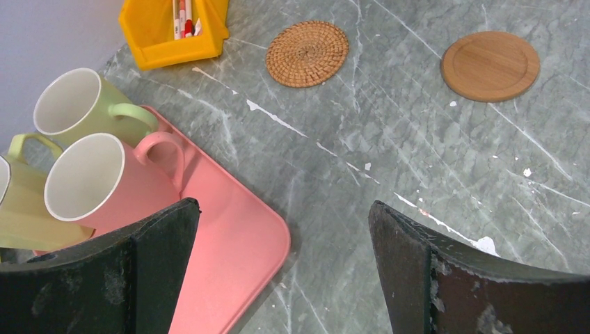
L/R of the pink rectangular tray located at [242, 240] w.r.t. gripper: Left.
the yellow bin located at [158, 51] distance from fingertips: 35.1 centimetres.
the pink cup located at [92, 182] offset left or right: Left: 19.5 centimetres.
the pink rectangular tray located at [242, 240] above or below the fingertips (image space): Below.
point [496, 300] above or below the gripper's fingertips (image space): Below.
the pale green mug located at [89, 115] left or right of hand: Left.
